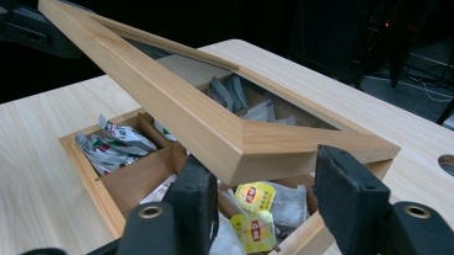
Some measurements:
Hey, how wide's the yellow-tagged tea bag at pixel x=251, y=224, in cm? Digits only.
2.5
